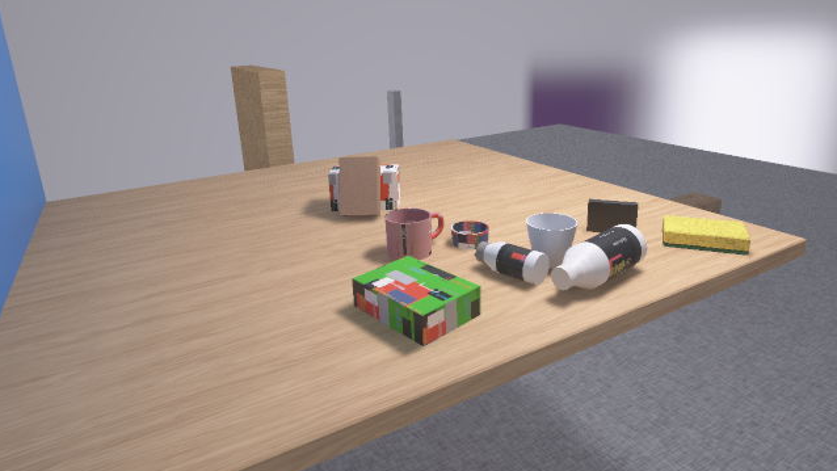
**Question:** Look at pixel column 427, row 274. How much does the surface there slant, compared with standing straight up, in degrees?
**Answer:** 90

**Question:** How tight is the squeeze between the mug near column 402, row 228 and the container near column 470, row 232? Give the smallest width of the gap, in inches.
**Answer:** 0.5

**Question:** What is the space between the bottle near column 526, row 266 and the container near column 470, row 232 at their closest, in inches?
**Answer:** 1.9

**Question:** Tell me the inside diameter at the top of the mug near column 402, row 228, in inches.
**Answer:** 2.7

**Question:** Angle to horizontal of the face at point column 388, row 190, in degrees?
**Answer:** 90

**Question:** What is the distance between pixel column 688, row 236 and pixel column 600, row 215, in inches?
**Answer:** 5.3

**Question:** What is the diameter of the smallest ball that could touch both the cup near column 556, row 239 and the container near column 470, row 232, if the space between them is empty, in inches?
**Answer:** 3.1

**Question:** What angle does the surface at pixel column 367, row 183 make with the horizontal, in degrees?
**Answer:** 69

